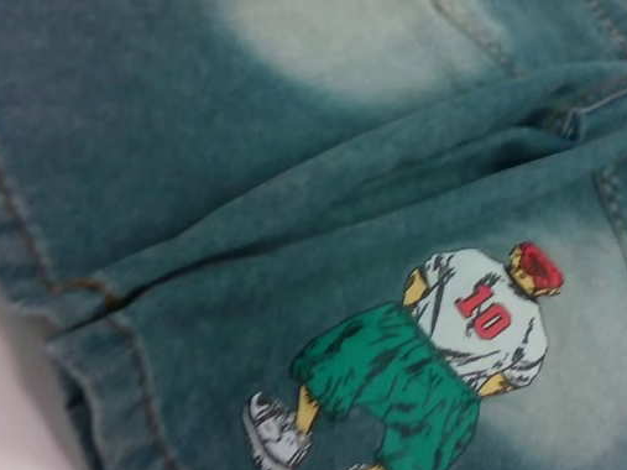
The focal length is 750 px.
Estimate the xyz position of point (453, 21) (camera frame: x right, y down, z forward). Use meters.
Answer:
(0.070, -0.108, 0.384)

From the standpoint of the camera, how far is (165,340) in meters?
0.209

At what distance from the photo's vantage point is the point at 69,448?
0.659ft

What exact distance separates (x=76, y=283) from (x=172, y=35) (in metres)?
0.128

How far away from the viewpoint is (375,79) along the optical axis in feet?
1.097

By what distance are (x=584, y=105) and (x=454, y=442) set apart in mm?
175

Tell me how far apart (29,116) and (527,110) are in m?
0.197

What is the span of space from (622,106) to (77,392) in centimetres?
28.0

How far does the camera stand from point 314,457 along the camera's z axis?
0.226 meters

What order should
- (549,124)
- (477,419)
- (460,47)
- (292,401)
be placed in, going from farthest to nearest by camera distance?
1. (460,47)
2. (549,124)
3. (477,419)
4. (292,401)

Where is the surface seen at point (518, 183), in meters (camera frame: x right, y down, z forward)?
(0.080, -0.020, 0.292)

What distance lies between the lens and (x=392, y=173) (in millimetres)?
279

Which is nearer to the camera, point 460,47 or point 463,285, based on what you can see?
point 463,285

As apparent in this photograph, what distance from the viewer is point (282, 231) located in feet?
0.779

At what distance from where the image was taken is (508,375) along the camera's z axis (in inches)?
10.95

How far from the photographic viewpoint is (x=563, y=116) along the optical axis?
0.327 meters

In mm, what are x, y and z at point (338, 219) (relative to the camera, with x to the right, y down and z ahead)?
(9, -5, 263)

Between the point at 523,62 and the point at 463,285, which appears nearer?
the point at 463,285

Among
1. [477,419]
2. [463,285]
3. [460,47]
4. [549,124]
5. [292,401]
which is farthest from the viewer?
[460,47]

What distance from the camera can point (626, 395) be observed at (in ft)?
0.986

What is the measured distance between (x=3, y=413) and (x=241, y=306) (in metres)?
0.071

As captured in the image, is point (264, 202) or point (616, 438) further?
point (616, 438)

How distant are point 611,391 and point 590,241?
0.243 feet
